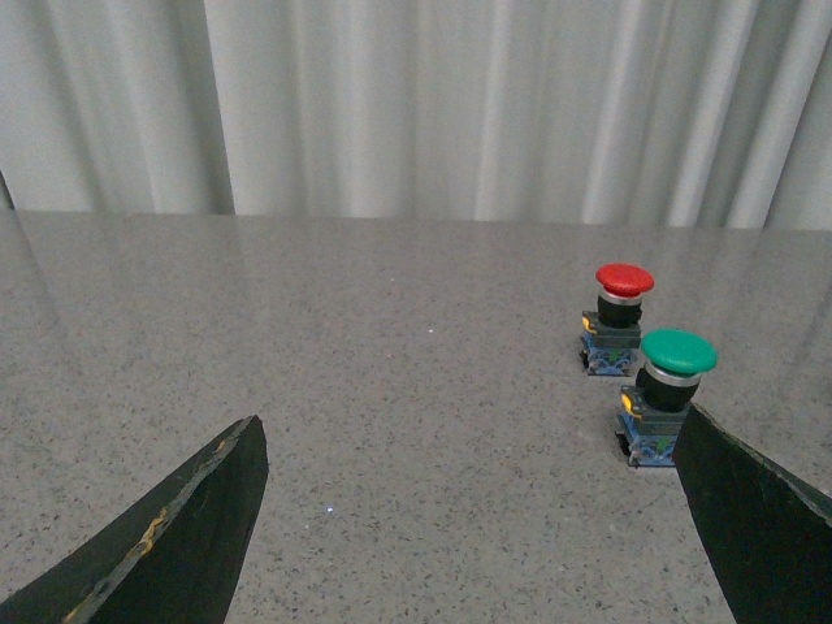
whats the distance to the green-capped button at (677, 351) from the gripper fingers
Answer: Close to 21.2 cm.
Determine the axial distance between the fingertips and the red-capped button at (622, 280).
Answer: Roughly 23.8 cm.
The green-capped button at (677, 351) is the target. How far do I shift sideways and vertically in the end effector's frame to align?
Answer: You'd move 12.8 cm to the right and 8.3 cm down.
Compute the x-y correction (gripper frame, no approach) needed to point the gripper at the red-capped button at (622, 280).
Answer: The alignment correction needed for the red-capped button at (622, 280) in the end effector's frame is 13.0 cm to the right and 8.5 cm down.
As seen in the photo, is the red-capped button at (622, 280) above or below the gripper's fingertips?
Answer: The red-capped button at (622, 280) appears above the gripper's fingertips in the photo.
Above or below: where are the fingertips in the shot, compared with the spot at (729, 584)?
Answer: The fingertips appear above the spot at (729, 584) in the shot.
